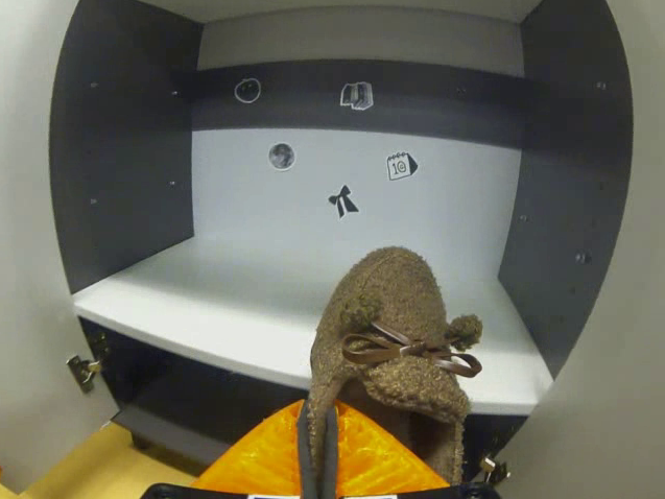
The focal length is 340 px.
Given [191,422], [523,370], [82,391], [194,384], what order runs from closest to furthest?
[523,370] < [82,391] < [191,422] < [194,384]

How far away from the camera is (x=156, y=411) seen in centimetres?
34.6

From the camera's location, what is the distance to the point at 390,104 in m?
0.409

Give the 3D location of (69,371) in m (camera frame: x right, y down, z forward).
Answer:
(-0.299, 0.153, 0.266)

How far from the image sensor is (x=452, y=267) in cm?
46.2

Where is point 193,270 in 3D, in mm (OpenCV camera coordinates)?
(-182, 31, 410)

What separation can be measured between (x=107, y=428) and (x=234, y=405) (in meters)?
0.276

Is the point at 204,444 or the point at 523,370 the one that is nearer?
the point at 523,370

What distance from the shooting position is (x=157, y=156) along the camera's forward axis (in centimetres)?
41.9

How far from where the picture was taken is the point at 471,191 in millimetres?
421

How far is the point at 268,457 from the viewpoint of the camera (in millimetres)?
88

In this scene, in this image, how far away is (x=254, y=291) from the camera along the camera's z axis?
367 mm

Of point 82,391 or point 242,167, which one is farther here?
point 242,167

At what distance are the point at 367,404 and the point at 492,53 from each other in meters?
0.483

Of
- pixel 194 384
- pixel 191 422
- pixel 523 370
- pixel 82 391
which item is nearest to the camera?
pixel 523 370

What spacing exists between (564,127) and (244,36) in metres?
0.462

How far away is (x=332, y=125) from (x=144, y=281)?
1.124ft

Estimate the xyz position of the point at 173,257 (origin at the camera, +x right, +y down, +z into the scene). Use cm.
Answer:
(-23.5, 1.1, 45.4)

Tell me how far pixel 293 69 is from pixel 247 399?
53.3 cm

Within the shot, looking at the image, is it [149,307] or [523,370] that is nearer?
[523,370]

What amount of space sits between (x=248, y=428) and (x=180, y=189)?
0.413 m

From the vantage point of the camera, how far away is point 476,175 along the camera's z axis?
411 mm

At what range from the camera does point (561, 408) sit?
0.154m
